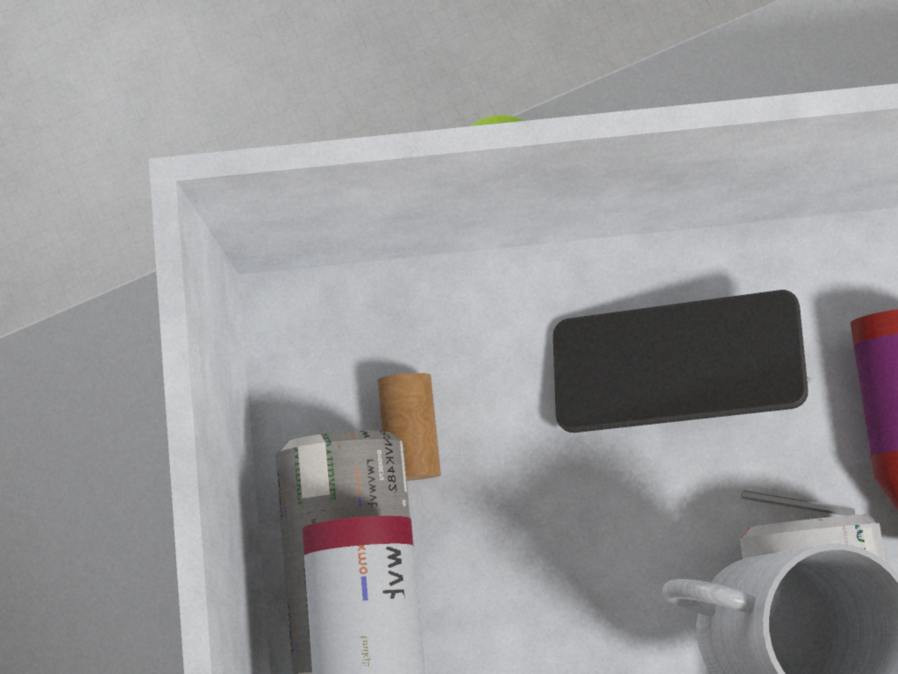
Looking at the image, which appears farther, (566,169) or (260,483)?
(260,483)

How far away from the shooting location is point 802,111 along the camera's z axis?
74.7 centimetres

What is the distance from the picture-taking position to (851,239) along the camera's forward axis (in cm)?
95.8

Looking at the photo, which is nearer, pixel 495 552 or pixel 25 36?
pixel 495 552

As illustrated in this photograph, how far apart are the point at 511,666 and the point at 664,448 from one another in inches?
6.58

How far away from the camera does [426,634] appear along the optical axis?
3.003 ft

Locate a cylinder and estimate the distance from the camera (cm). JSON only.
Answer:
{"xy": [411, 421], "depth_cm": 90.5}

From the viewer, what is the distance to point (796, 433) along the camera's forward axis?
3.071 ft

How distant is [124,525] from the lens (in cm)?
93.1

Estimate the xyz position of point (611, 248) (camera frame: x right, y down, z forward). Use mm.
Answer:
(106, -57, 958)

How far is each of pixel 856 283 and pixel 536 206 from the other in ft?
0.767

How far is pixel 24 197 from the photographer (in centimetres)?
174.3

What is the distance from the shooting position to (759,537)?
0.862m

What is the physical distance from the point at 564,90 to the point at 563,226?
87.5 cm

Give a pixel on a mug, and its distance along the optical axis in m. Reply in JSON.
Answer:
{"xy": [807, 615], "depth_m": 0.829}

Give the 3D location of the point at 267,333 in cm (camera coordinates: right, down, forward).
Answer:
(-11.7, -0.3, 95.0)

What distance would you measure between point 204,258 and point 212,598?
0.194 m

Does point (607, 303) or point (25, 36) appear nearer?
point (607, 303)

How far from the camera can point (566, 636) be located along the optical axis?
3.001 ft
